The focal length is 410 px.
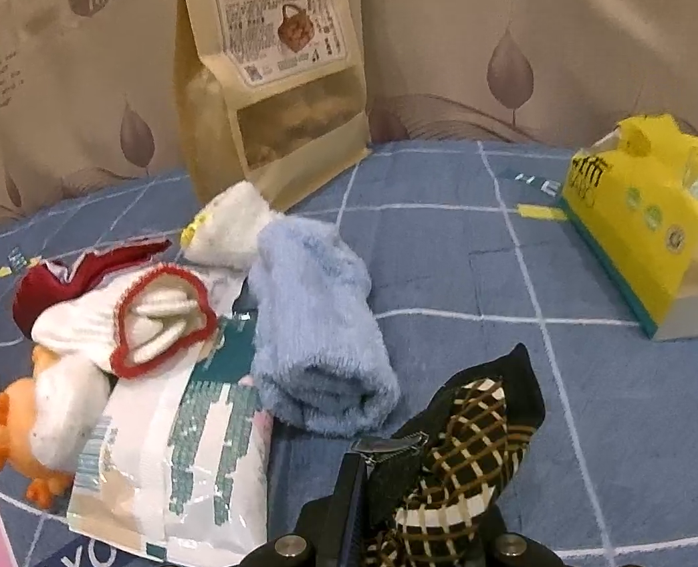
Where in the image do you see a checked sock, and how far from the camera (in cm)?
(456,483), 7.1 cm

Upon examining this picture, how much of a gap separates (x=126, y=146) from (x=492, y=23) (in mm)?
459

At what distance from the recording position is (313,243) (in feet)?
0.628

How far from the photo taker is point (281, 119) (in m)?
0.303

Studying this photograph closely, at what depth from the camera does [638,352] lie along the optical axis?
0.174 meters

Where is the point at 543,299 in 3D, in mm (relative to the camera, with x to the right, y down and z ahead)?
(108, 6, 213)

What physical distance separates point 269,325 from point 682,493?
0.593ft

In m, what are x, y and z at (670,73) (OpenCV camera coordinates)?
(0.337, -0.260, 0.311)

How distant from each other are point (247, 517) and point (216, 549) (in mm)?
16

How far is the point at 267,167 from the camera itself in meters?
0.304

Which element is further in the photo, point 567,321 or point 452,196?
point 452,196

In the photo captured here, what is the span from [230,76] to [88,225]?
0.893ft

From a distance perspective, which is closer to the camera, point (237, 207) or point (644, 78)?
point (237, 207)

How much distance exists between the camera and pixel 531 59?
36.5 centimetres

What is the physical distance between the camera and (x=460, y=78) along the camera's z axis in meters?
0.396

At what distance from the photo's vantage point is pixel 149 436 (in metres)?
0.129

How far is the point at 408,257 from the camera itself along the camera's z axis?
255mm

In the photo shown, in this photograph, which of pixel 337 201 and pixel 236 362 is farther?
pixel 337 201
